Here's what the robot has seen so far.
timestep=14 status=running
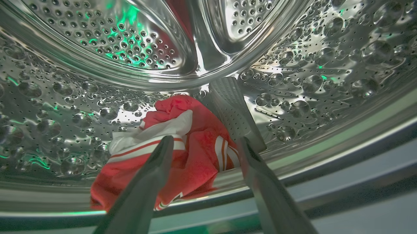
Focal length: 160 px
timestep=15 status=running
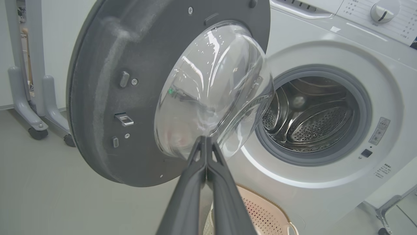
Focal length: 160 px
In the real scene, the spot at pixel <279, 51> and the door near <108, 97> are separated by 0.467 meters, point to point.
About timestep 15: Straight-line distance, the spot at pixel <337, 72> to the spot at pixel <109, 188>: 0.805 meters.
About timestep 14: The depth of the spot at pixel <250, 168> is 0.078 meters.
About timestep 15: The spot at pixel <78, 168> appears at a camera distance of 0.575 meters.
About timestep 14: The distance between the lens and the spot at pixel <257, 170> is 0.075 meters.
